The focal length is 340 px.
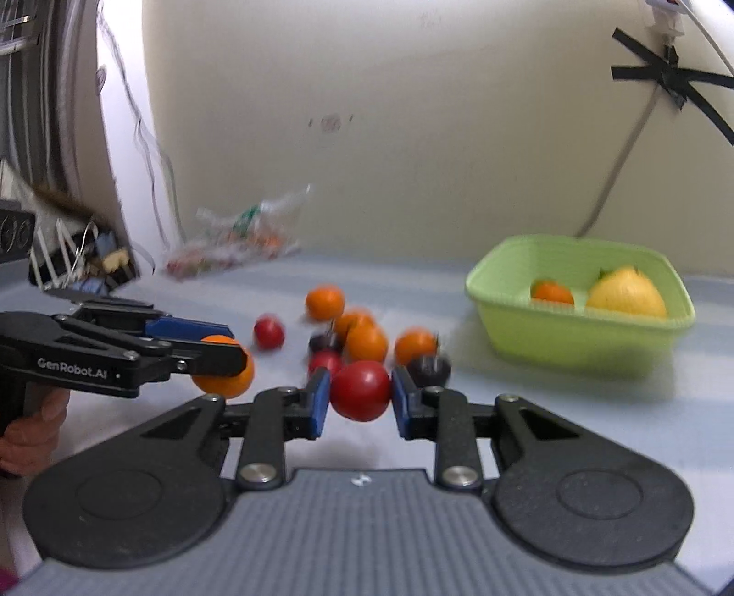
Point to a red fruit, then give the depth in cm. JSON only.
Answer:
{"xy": [360, 396], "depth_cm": 13.2}

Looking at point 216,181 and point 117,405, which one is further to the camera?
point 216,181

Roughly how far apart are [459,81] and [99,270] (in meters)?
0.880

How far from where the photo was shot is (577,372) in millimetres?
204

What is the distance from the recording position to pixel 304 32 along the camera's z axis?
1.451 feet

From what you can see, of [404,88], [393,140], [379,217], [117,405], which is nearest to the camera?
[117,405]

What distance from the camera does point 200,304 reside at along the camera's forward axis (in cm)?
45.2

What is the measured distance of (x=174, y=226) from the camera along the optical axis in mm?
850

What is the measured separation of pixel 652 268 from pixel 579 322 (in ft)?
0.549

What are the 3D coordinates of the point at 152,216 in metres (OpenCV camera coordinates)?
(-0.566, -0.221, 0.792)

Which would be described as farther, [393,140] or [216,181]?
[216,181]

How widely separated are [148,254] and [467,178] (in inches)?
31.76

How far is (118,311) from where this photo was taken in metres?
0.179

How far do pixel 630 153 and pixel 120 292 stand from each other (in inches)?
35.74

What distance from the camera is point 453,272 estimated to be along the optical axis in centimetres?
43.0

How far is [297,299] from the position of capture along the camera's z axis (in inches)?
16.40

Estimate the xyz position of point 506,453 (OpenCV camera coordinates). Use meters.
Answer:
(0.036, 0.038, 0.073)

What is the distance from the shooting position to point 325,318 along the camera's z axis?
13.30 inches
